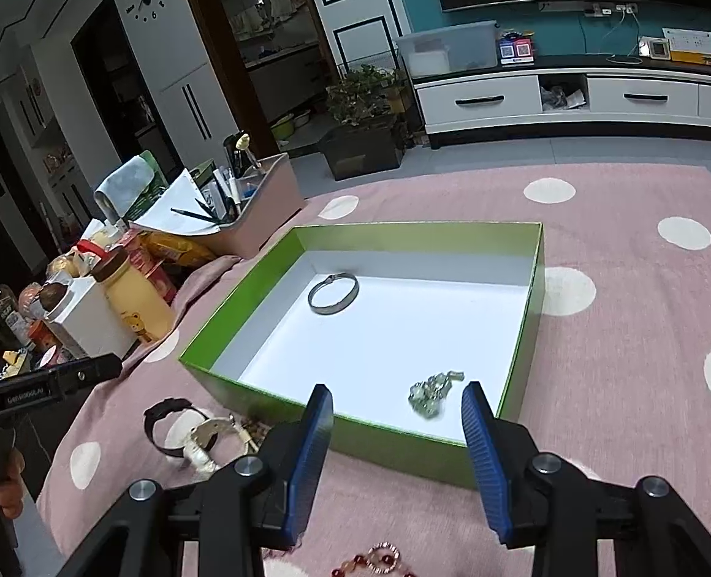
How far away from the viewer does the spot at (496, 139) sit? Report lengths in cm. The spot at (496, 139) sits about 173 centimetres away.
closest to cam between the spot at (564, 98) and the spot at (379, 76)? The spot at (564, 98) is closest.
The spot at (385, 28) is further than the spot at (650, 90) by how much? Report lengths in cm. 57 centimetres more distance.
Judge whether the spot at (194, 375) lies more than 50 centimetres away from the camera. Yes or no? No.
